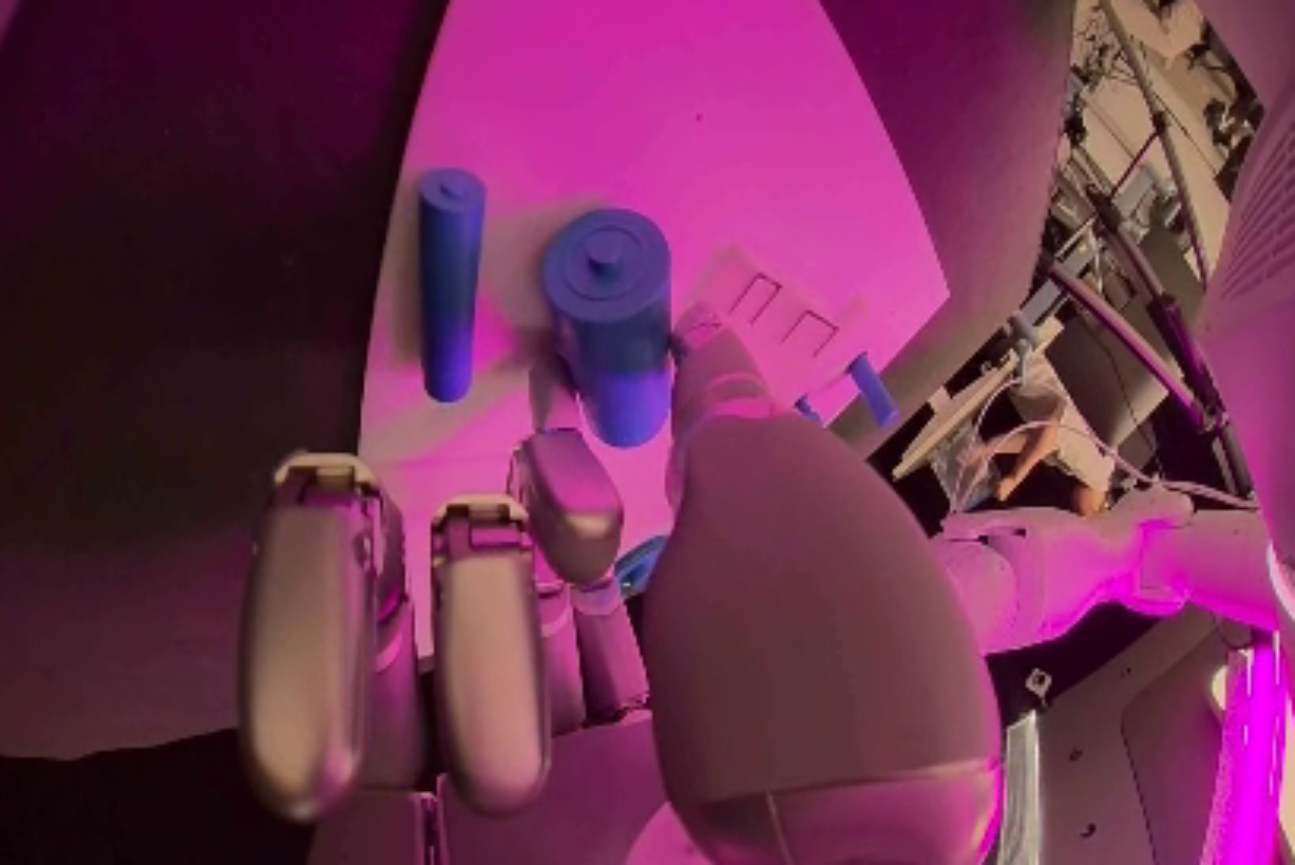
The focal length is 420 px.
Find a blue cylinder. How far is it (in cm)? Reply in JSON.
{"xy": [451, 204], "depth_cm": 7.7}
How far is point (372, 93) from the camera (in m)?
0.061
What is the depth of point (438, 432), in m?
0.136
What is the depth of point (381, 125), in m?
0.066
